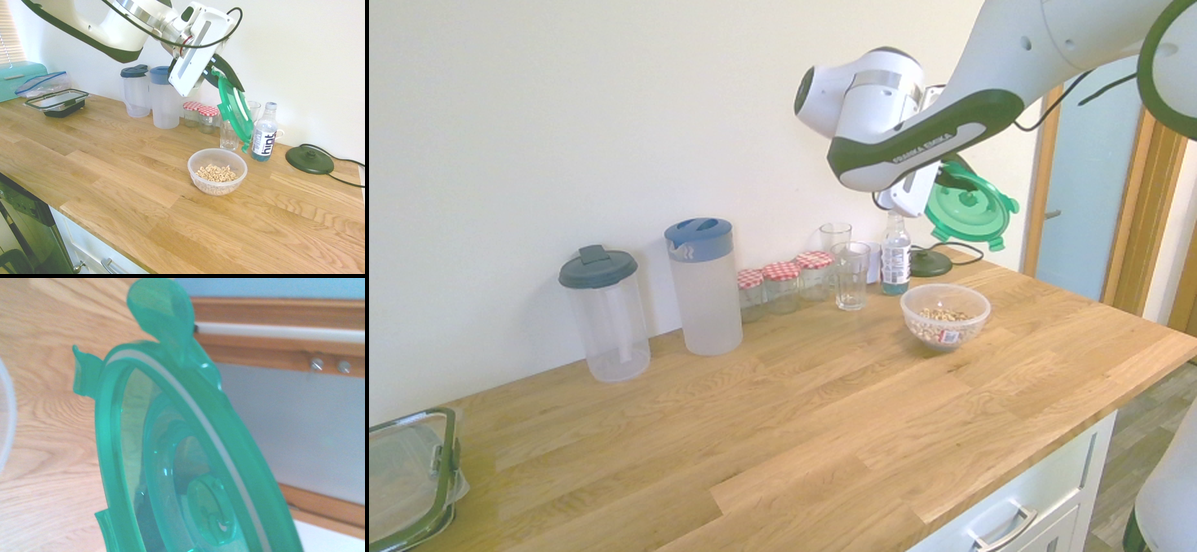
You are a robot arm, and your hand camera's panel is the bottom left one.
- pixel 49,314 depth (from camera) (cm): 40.5
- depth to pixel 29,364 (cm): 39.6
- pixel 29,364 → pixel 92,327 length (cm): 10.6
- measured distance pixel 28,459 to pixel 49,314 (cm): 17.3
